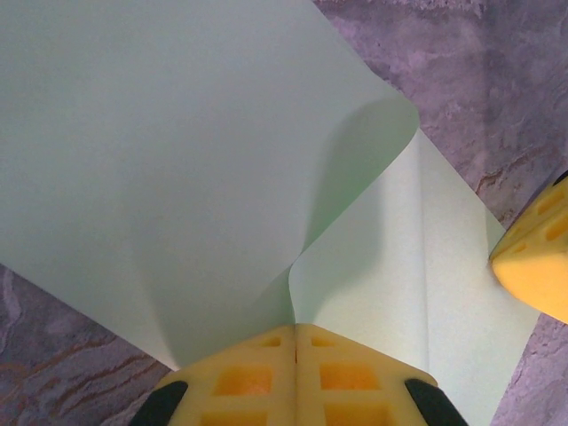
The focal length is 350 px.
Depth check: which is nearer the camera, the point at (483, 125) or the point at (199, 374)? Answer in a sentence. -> When the point at (483, 125) and the point at (199, 374) are compared by distance to the camera, the closer is the point at (199, 374).
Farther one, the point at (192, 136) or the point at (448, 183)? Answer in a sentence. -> For the point at (192, 136) versus the point at (448, 183), the deeper object is the point at (448, 183).
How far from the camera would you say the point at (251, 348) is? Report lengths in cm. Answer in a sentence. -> The range from the camera to the point at (251, 348) is 7.7cm.
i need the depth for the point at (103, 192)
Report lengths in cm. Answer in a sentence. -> Looking through the camera, the point at (103, 192) is about 7.8cm away.
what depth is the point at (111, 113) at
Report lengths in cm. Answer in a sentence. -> The camera sees the point at (111, 113) at a depth of 7.9cm.
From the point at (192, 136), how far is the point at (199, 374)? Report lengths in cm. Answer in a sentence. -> The estimated distance from the point at (199, 374) to the point at (192, 136) is 5.4cm.
